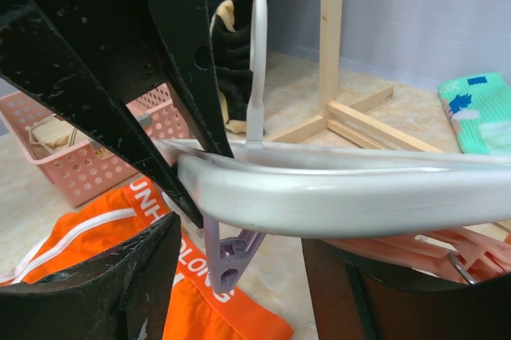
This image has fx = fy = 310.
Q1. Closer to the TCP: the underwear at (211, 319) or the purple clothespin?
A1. The purple clothespin.

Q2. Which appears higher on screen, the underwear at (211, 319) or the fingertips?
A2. The fingertips.

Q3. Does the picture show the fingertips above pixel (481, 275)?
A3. Yes.

